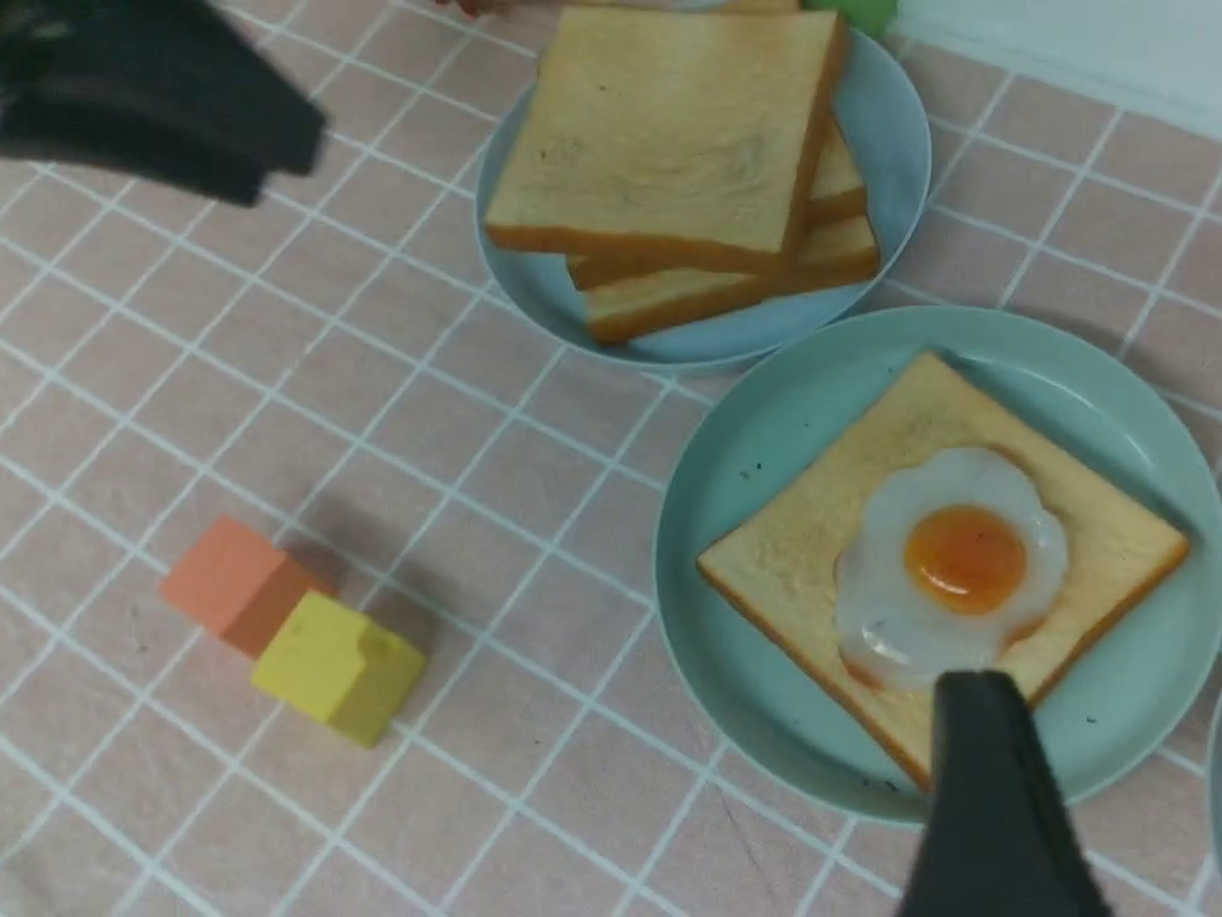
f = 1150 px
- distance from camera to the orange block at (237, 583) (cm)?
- 40.2 centimetres.
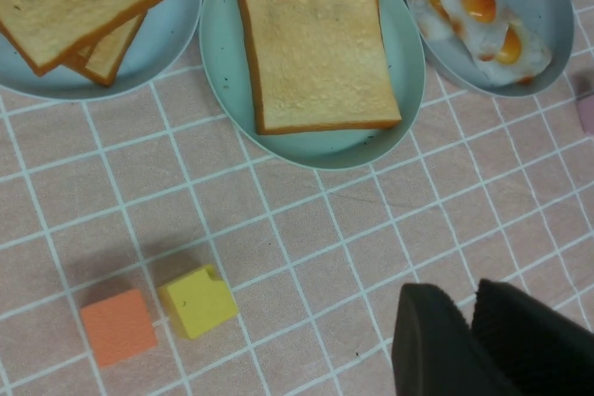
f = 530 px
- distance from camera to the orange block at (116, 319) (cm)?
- 32.3 centimetres.
